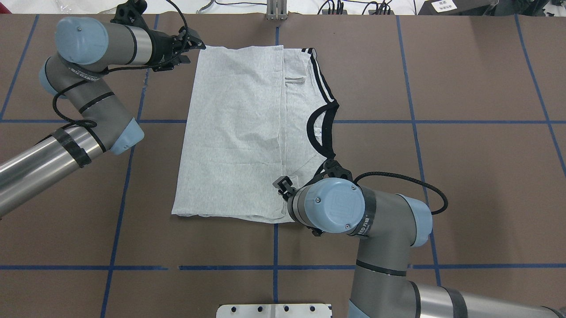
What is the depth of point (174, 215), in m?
0.798
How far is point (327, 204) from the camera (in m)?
0.418
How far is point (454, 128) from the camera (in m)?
0.896
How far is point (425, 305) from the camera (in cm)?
43.8
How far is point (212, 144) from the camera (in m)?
0.867
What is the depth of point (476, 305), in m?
0.447
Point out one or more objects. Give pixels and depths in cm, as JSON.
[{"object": "aluminium frame post", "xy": [276, 9], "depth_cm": 99.2}]
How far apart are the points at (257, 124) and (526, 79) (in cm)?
85.5
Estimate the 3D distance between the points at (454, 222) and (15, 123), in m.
1.248
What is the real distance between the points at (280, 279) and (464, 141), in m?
0.646
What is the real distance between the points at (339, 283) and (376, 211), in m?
0.374
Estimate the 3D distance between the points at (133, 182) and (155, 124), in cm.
17.6
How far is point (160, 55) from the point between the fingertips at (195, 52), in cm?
16.5
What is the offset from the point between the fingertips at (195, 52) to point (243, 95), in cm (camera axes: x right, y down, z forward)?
10.9, 8.6, 11.9
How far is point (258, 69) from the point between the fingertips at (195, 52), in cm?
20.4
